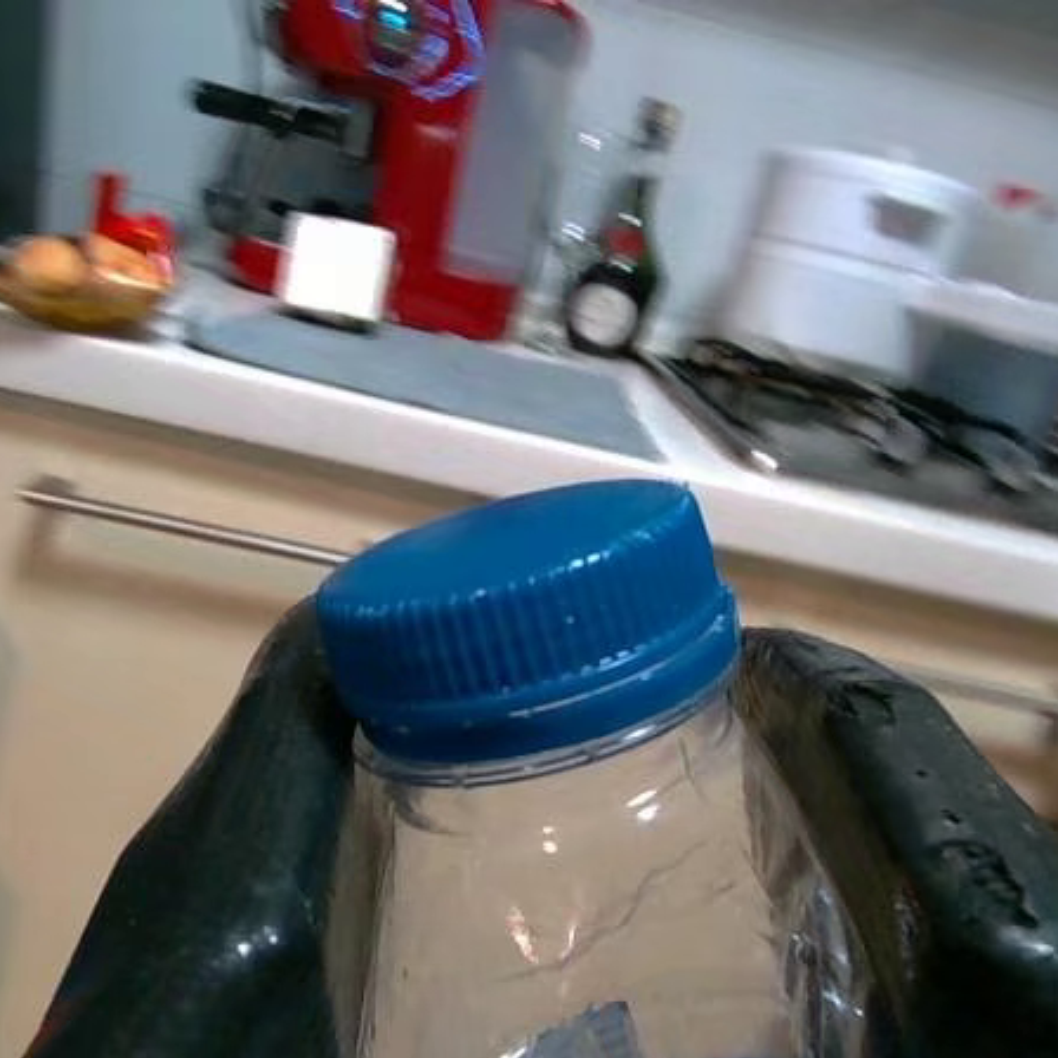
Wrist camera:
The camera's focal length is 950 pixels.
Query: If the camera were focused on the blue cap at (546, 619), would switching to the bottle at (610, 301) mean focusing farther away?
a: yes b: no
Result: a
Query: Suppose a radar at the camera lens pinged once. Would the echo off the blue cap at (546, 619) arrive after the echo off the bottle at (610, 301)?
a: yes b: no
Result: b
